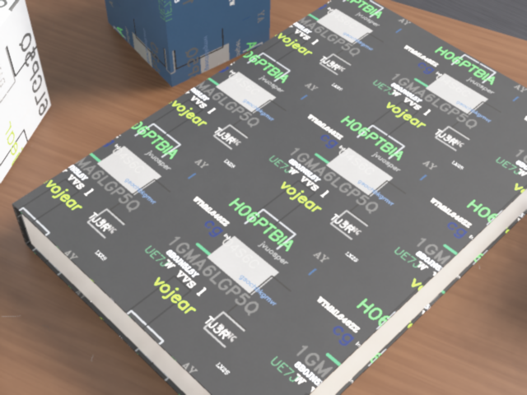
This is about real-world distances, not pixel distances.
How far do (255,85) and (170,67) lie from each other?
60mm

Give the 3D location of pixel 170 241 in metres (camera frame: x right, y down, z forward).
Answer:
(-0.041, 0.019, 0.366)

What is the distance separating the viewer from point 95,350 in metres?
0.366

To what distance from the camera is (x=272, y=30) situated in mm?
511

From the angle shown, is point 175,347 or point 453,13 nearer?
point 175,347

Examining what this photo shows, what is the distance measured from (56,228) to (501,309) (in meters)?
0.205

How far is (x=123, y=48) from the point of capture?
0.498 meters

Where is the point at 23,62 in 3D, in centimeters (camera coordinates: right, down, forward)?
(-12.2, -6.9, 42.3)

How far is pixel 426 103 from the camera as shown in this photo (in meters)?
0.425

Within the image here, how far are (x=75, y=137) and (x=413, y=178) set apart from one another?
18.3 centimetres

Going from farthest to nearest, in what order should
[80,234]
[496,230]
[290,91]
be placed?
[290,91] > [496,230] > [80,234]

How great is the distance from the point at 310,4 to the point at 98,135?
167 millimetres

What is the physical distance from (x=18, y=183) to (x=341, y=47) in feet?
0.609

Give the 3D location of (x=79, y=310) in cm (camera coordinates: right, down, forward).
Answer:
(-8.4, 5.2, 38.0)

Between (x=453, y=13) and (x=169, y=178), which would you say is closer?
(x=169, y=178)

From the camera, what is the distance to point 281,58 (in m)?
0.446

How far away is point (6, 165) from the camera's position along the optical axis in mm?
429

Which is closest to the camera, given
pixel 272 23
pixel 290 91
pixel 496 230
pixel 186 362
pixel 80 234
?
pixel 186 362

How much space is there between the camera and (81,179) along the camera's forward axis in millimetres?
389

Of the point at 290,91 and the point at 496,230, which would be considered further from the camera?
the point at 290,91

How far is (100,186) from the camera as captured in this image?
1.267 feet

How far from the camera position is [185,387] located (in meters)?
0.347

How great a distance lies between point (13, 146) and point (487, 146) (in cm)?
24.1
